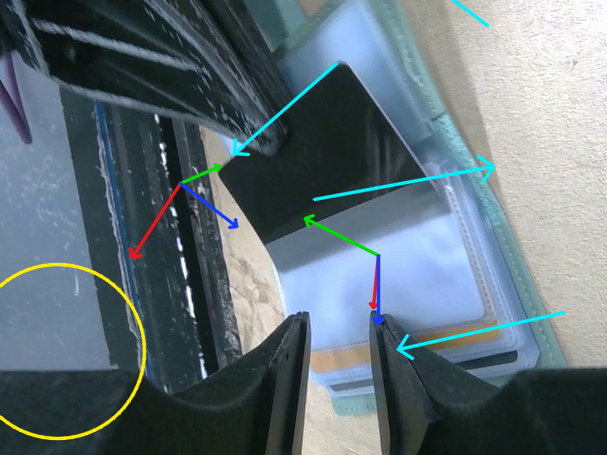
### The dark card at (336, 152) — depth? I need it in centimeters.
about 14.1 centimetres

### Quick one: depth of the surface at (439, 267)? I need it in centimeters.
about 13.7 centimetres

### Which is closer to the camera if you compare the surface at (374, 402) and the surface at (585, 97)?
the surface at (585, 97)

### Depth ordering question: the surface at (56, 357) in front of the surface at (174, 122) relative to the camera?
no

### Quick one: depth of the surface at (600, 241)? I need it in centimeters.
about 12.1 centimetres

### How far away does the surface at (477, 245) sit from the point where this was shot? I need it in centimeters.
about 12.8 centimetres

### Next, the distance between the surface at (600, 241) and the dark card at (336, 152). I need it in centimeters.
about 9.1 centimetres

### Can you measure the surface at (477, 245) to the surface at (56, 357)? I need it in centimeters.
about 40.6 centimetres

